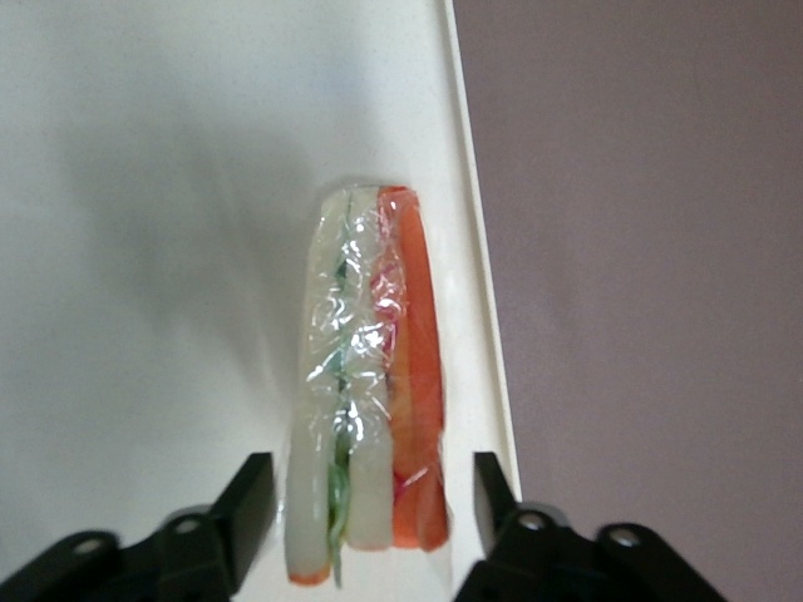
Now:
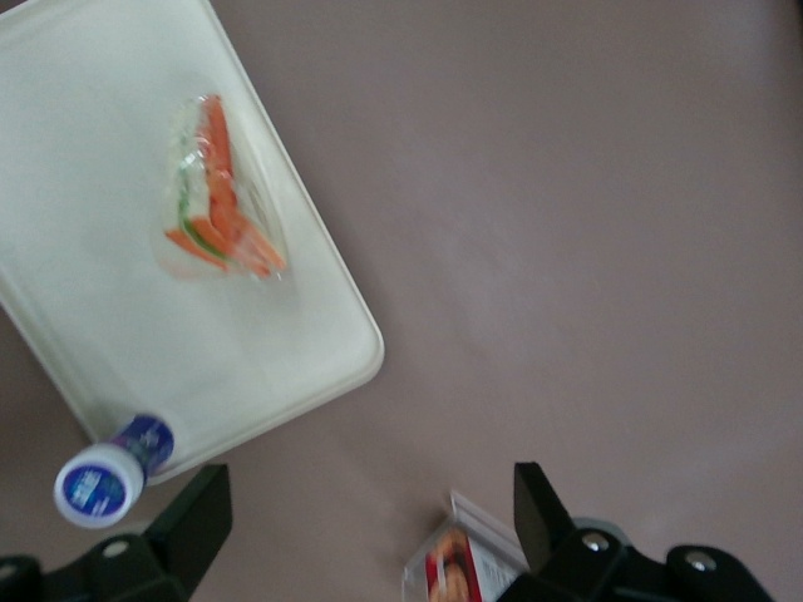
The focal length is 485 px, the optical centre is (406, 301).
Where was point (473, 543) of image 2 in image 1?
out of view
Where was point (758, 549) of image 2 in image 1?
out of view
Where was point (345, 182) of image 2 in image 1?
[564, 389]
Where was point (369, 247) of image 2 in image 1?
[563, 498]
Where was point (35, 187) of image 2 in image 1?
[34, 250]
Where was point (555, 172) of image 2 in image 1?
out of view
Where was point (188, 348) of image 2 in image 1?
hidden
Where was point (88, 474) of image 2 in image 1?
out of view
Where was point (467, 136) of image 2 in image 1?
[776, 371]
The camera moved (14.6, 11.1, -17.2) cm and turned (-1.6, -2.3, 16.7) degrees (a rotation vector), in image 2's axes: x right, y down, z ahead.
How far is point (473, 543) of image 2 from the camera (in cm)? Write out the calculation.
Same point in image 1: out of view, so can't triangulate
Depth by eye ≈ 42.6 cm
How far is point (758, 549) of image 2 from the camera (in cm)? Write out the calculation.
Same point in image 1: out of view, so can't triangulate
Depth by eye ≈ 48.9 cm
